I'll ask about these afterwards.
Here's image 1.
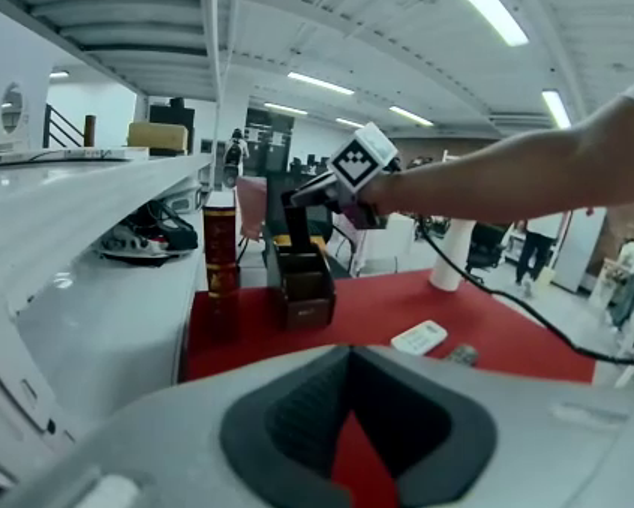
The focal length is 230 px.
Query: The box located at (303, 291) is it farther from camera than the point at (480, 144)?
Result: no
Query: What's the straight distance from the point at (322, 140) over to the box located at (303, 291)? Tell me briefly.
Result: Roughly 5.28 m.
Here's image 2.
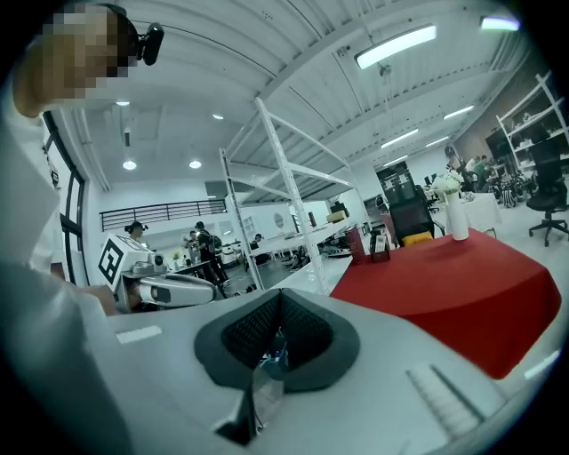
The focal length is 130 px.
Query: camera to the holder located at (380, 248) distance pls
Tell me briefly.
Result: Somewhere near 0.66 m.
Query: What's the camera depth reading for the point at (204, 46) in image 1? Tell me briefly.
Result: I'd say 0.59 m.
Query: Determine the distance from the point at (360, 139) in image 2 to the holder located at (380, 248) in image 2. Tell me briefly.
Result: Just about 4.03 m.
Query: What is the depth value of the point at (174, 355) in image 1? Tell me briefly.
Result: About 0.42 m from the camera.
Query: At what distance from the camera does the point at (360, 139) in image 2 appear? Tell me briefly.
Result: That's 3.25 m.
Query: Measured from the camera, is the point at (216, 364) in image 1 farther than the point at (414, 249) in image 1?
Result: no
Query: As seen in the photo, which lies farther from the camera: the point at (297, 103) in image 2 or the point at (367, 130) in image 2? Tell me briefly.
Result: It would be the point at (367, 130) in image 2.
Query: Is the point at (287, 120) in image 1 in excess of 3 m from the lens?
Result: yes
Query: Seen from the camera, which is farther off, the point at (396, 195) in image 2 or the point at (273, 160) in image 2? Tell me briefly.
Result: The farther one is the point at (396, 195) in image 2.
